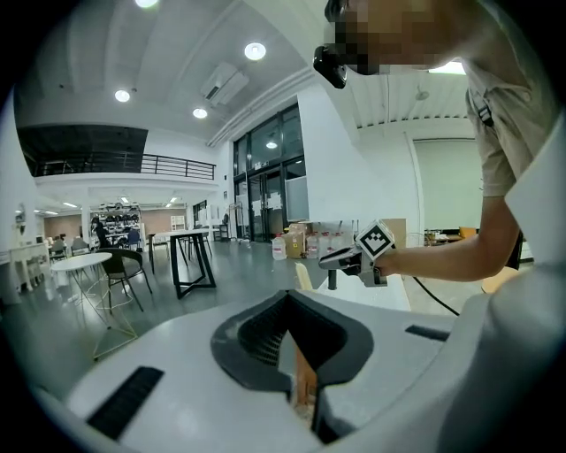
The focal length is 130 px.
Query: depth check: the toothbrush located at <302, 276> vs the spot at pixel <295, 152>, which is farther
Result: The spot at pixel <295, 152>
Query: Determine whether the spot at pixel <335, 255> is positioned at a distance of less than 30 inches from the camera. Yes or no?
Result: Yes
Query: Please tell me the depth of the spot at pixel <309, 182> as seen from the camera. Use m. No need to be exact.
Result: 3.23 meters
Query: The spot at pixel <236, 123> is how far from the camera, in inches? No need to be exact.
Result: 175 inches
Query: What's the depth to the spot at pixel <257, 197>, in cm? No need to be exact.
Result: 487 centimeters
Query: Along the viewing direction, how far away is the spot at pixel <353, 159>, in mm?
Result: 2552 millimeters
